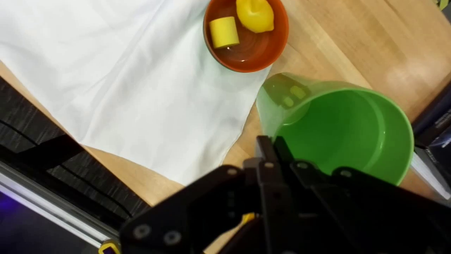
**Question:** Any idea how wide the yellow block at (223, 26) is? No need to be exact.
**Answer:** roughly 4 centimeters

